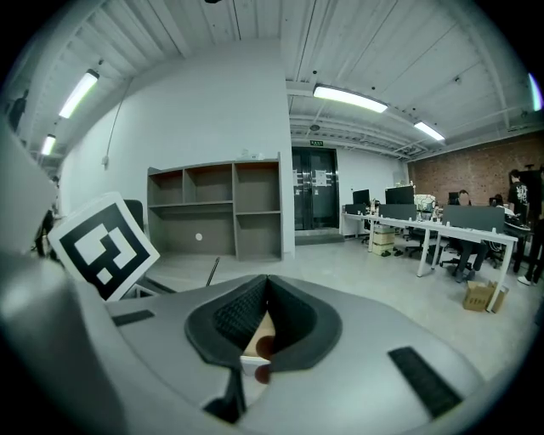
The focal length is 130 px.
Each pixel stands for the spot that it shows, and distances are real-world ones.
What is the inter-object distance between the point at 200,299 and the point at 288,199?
748 mm

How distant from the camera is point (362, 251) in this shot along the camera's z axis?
2329 mm

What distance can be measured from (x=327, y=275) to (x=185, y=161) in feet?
6.807

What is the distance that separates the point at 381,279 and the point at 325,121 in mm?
2847

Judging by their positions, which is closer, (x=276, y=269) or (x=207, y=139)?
(x=276, y=269)

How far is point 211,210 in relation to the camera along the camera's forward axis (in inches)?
30.12

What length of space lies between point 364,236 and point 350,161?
7.317ft

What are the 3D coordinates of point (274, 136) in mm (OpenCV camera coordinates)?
(16, -501, 752)

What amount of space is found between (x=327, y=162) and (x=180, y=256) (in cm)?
381.7

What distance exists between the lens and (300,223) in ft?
11.423

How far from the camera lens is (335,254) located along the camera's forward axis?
234.4cm

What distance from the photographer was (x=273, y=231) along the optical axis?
791 millimetres

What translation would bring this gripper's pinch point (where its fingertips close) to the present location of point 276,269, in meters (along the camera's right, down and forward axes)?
(0.031, 0.215, 0.472)

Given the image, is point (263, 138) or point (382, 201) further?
point (382, 201)

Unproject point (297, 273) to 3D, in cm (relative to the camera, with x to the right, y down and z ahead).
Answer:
(11.7, 26.6, 53.4)

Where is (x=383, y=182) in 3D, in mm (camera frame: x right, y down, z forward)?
(3523, -990, 3190)

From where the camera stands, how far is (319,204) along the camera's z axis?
342.7 cm

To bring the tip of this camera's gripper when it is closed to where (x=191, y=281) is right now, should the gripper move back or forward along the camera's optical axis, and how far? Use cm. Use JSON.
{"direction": "forward", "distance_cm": 33.7}

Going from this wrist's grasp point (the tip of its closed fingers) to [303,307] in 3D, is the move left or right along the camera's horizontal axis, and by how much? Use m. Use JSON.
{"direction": "right", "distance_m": 0.026}

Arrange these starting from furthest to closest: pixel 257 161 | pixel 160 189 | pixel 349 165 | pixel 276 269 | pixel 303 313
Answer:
1. pixel 349 165
2. pixel 160 189
3. pixel 257 161
4. pixel 276 269
5. pixel 303 313

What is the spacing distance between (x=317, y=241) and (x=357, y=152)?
2.901 meters

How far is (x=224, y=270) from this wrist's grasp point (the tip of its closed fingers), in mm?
554

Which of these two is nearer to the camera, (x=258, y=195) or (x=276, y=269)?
(x=276, y=269)

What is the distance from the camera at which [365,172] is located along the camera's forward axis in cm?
320.3

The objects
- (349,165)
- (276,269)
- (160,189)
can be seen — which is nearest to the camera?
(276,269)

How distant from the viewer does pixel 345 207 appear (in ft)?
9.989

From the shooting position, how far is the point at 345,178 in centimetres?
324.7
